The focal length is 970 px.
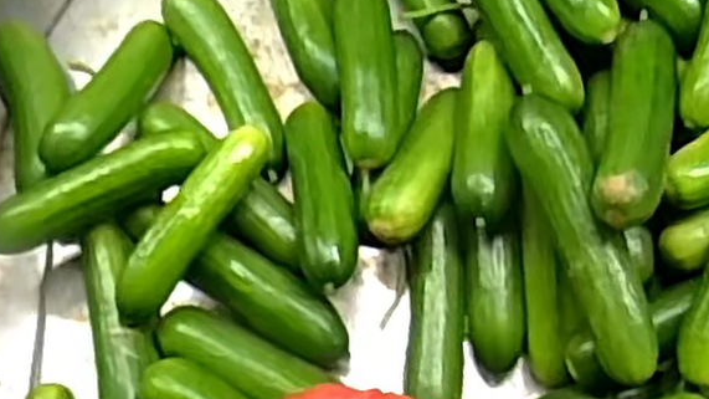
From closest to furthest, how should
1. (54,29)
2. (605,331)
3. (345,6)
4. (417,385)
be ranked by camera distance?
(605,331)
(417,385)
(345,6)
(54,29)

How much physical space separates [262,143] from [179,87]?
109 mm

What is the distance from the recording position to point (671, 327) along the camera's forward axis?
42.6 cm

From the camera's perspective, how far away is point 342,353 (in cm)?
47.0

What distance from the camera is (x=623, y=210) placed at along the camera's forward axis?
39.5cm

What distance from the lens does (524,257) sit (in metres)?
0.47

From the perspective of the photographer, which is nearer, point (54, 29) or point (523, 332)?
point (523, 332)

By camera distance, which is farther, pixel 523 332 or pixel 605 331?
pixel 523 332

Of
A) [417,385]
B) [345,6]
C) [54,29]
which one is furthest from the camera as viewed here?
[54,29]

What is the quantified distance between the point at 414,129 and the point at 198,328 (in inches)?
5.81

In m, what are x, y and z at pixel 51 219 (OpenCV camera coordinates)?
(-0.147, 0.010, 0.475)

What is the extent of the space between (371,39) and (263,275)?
0.431 ft

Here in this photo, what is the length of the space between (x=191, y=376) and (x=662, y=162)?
233mm

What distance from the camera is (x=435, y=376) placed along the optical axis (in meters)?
0.46

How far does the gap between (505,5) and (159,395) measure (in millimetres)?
248

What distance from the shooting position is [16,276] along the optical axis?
52.3 centimetres

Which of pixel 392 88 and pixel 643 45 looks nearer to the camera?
pixel 643 45

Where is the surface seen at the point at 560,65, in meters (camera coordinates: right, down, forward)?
(0.100, -0.065, 0.468)

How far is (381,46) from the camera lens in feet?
1.63

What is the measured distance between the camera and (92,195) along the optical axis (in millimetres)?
475

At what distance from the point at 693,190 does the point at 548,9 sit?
0.12 meters

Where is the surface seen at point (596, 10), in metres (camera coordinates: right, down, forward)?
(0.115, -0.089, 0.457)

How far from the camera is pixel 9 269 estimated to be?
52.6cm
